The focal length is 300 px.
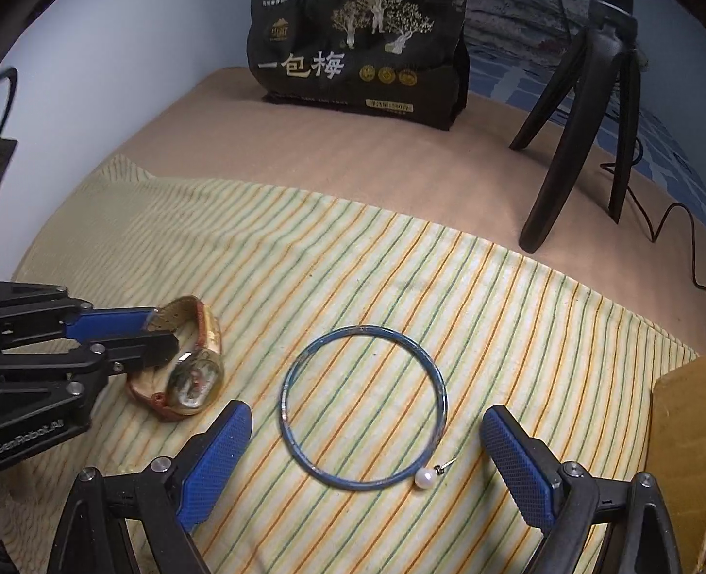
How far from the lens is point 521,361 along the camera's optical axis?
11.9 cm

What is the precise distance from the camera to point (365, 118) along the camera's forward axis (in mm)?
256

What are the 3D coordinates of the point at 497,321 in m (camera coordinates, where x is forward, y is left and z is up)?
(0.131, -0.069, -0.015)

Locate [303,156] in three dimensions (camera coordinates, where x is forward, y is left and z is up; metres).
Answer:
(0.222, 0.040, 0.106)

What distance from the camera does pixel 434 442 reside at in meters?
0.104

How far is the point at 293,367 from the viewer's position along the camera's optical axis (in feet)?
0.411

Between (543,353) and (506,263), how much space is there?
0.053 m

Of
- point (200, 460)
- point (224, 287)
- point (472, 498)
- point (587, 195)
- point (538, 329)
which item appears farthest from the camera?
point (587, 195)

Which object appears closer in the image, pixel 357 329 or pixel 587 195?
pixel 357 329

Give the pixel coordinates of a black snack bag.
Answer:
[362,54]

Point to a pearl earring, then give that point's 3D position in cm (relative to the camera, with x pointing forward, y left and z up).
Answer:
[425, 478], at (9.3, -2.7, -7.1)

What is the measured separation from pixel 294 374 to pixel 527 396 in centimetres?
10.5

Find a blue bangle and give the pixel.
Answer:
[284,404]

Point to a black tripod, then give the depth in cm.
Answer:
[580, 127], 11.4 cm

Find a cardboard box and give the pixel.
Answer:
(692, 443)

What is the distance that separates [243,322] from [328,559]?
0.378 feet

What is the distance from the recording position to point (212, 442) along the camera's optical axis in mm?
78

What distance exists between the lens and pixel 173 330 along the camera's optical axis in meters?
0.142

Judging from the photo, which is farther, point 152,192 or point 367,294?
point 152,192

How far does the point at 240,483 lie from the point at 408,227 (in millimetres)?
154

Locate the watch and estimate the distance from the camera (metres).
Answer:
(197, 382), 0.110 metres

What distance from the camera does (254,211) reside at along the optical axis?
184 mm

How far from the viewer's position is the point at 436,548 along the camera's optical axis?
0.257ft
